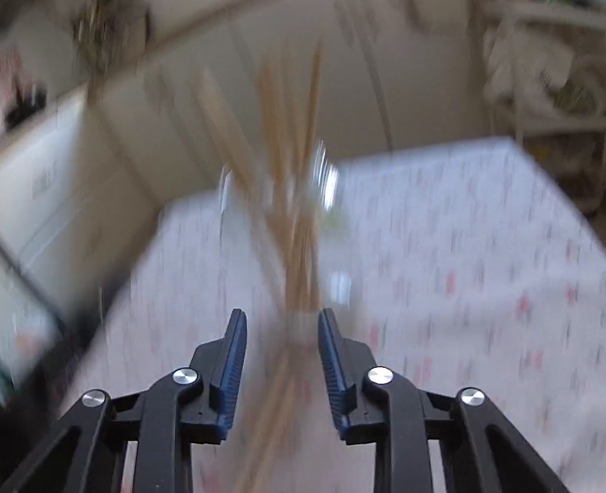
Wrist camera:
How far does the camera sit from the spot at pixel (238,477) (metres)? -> I'd say 0.152 metres.
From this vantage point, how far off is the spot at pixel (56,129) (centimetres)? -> 84.7 centimetres or so.
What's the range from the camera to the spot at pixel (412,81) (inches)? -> About 30.6 inches from the camera.
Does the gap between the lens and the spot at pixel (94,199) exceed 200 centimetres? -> no
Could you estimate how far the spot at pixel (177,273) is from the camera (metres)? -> Estimated at 0.339 metres.
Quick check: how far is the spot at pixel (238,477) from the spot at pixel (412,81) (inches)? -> Looks like 38.1 inches.
